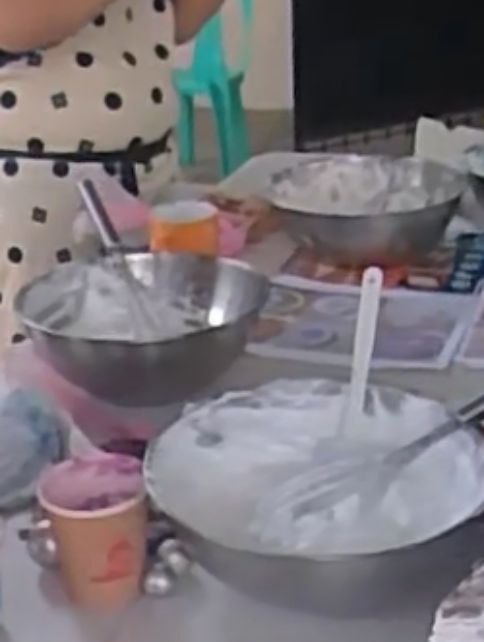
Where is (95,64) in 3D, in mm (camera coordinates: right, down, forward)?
(-193, -338, 1486)

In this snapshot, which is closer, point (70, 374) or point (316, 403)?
point (316, 403)

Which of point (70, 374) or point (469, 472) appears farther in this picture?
point (70, 374)

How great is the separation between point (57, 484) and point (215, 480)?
0.394ft

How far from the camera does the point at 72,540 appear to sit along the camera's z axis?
0.772 metres

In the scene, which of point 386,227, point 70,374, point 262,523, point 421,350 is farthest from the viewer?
point 386,227

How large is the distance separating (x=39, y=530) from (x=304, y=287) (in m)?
0.541

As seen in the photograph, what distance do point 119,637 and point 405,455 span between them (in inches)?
9.31

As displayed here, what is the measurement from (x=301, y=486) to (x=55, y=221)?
32.46 inches

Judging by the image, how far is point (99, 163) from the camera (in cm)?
153.3

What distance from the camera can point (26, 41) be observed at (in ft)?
4.605

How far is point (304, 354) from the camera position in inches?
44.97

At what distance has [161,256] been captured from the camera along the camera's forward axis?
3.831ft

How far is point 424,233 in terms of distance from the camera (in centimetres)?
130.3

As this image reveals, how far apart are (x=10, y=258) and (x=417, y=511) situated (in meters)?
0.889

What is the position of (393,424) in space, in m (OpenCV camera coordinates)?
(0.115, 0.079, 0.879)

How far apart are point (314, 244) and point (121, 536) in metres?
0.611

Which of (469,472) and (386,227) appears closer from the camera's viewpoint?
(469,472)

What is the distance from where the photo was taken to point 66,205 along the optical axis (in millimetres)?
1532

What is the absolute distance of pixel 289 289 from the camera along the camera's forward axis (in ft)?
4.226

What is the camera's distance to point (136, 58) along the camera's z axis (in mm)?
1537

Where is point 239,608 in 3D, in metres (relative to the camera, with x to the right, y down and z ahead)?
(-0.003, 0.197, 0.784)

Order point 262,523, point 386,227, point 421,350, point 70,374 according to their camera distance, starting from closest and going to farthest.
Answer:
1. point 262,523
2. point 70,374
3. point 421,350
4. point 386,227
